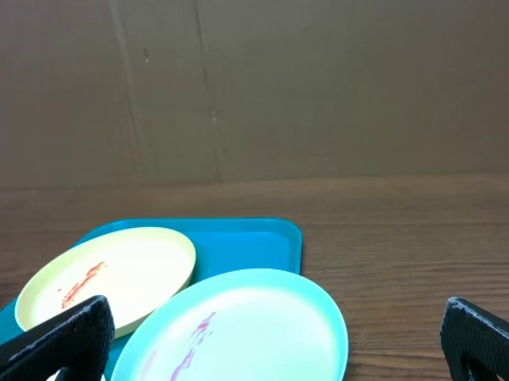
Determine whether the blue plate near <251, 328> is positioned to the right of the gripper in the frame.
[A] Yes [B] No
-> B
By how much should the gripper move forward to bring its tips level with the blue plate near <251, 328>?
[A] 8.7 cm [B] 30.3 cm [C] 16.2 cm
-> C
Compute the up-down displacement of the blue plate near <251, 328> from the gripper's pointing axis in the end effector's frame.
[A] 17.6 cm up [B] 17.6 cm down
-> B
